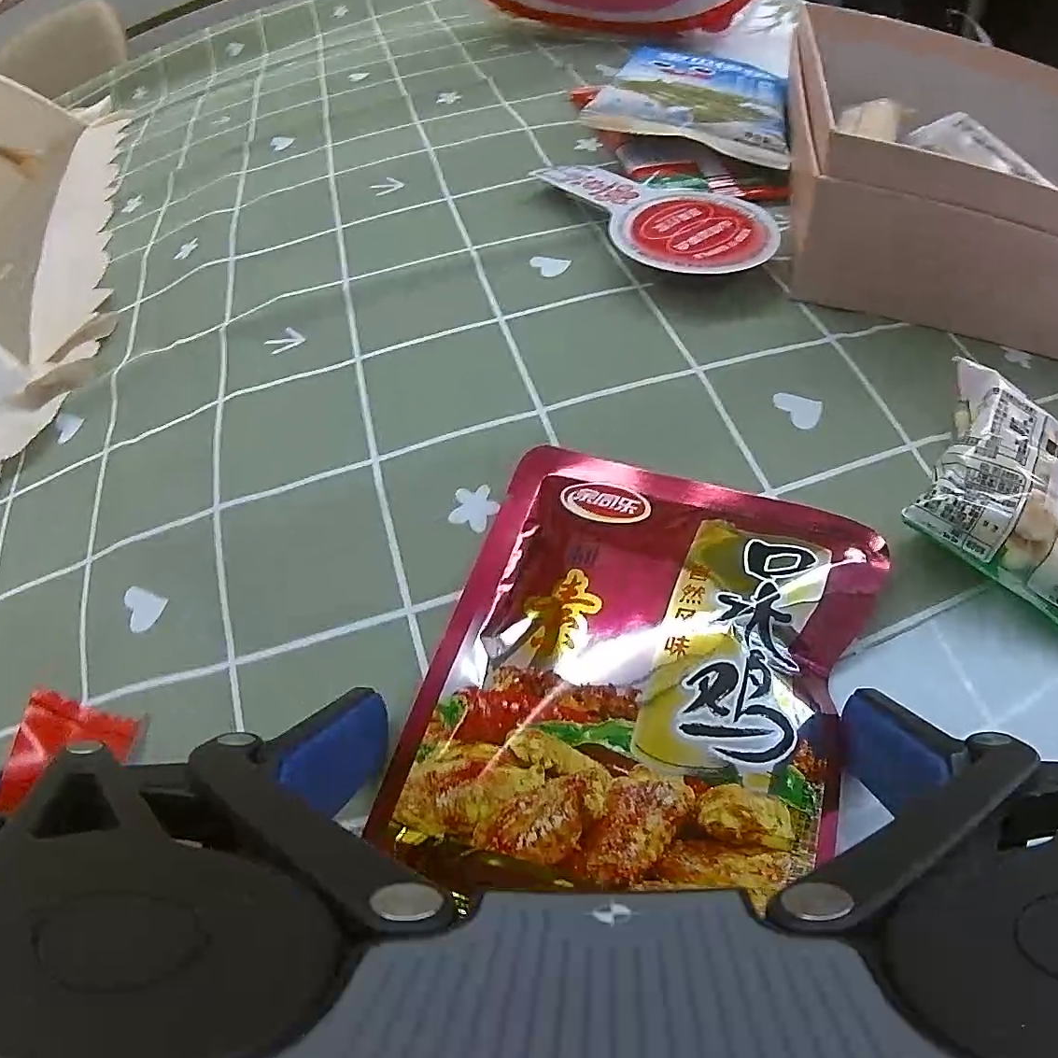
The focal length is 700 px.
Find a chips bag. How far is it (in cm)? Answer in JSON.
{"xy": [627, 716], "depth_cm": 12.3}
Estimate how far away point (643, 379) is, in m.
0.210
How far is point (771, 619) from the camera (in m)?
0.134
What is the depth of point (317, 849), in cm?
6.3
